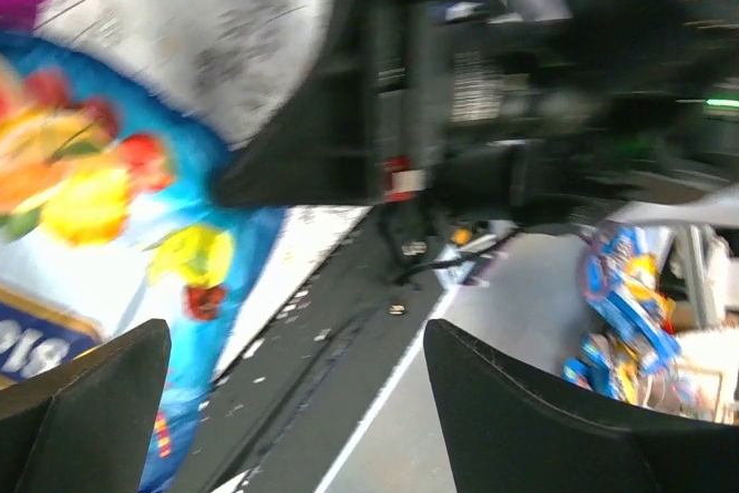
How far from the tips of my gripper is the blue candy bag seen at (34, 233)?
4.5 in.
